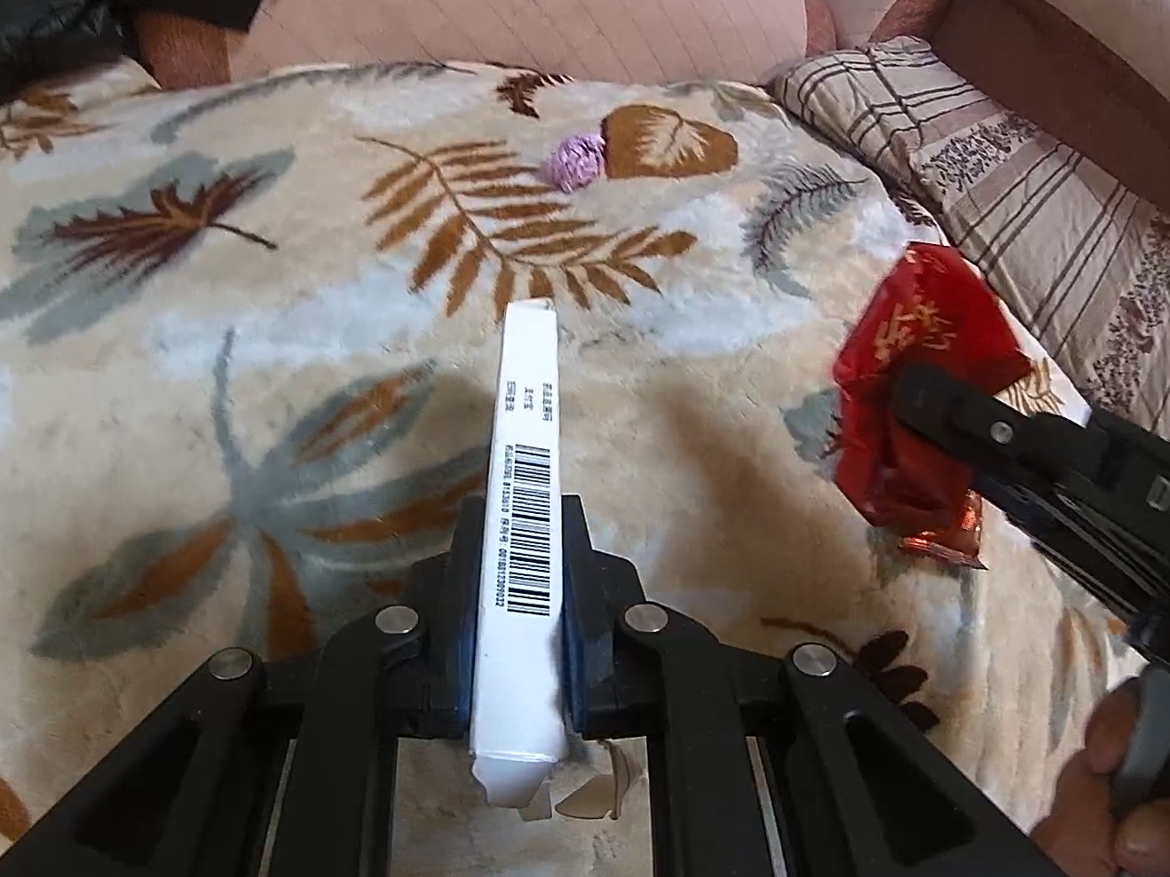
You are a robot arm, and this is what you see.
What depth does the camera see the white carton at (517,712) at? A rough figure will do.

Roughly 7 cm

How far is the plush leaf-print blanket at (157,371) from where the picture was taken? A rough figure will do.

Roughly 15 cm

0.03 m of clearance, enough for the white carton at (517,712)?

Yes

